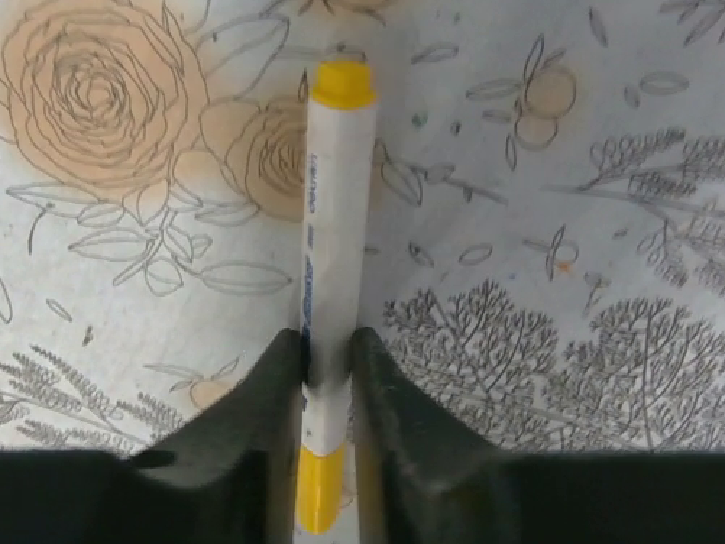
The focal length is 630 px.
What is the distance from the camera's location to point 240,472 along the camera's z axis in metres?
0.06

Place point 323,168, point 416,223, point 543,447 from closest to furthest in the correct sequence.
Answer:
point 323,168 → point 416,223 → point 543,447

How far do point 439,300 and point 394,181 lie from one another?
32 millimetres

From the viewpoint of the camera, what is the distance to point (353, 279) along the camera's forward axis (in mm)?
132

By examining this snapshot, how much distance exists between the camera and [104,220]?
5.29 inches

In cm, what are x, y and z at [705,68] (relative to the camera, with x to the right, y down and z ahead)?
(6.6, -4.0, 12.4)

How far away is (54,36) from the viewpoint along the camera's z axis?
116 millimetres

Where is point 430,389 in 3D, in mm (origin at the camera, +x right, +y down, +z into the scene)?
(17, 30, 160)

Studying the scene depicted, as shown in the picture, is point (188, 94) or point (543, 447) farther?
point (543, 447)

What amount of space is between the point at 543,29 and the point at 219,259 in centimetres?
8.2

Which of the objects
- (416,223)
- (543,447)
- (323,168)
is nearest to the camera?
(323,168)

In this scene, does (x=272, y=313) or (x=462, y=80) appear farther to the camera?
(x=272, y=313)

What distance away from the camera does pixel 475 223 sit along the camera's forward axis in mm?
138

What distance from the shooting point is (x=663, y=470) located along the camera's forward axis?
3.3cm

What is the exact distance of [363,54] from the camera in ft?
0.39

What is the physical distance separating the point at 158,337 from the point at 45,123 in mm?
55

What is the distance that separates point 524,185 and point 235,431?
0.08 meters

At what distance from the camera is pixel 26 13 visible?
0.371 ft

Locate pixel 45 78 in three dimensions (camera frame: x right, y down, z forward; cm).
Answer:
(-6.3, -3.8, 11.9)

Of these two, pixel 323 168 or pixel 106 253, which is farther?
pixel 106 253

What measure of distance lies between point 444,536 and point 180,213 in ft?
0.35

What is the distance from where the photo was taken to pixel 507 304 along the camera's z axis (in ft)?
0.49

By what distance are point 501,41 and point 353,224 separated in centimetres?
4.5
